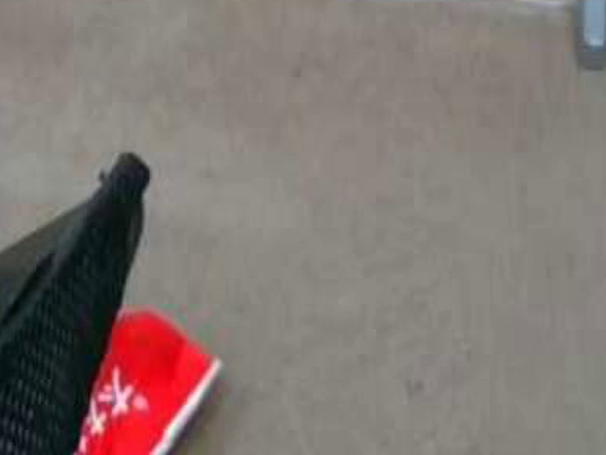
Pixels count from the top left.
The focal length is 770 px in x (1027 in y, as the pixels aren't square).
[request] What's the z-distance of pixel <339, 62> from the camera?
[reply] about 952 millimetres
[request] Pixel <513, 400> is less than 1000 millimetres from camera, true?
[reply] yes
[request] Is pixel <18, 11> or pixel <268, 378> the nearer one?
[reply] pixel <268, 378>
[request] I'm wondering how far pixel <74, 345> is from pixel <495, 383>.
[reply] about 533 millimetres
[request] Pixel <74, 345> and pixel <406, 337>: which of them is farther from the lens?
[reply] pixel <406, 337>
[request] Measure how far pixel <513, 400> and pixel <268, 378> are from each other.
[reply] about 189 millimetres
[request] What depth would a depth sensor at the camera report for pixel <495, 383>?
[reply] about 597 millimetres
